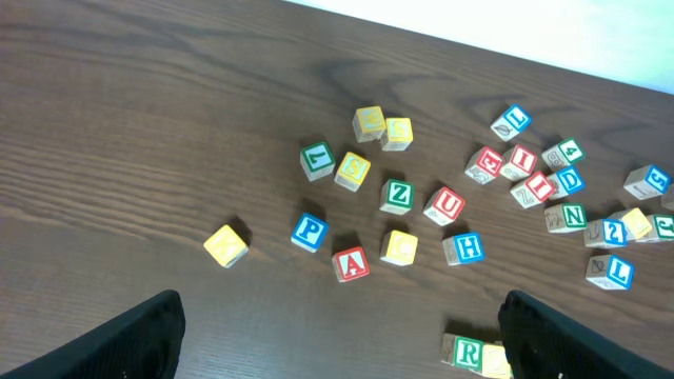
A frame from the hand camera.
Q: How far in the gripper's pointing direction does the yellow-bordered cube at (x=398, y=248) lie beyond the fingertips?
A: approximately 22.7 centimetres
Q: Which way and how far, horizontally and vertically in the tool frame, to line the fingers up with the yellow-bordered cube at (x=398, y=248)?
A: 6.3 centimetres to the right, 14.4 centimetres down
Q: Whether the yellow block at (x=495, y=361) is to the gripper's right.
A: yes
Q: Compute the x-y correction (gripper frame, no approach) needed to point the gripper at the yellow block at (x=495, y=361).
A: 15.8 centimetres to the right, 23.5 centimetres down
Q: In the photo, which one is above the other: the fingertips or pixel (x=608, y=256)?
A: pixel (x=608, y=256)
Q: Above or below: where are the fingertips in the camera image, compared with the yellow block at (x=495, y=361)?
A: above
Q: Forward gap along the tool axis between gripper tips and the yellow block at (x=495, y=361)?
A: approximately 16.1 centimetres
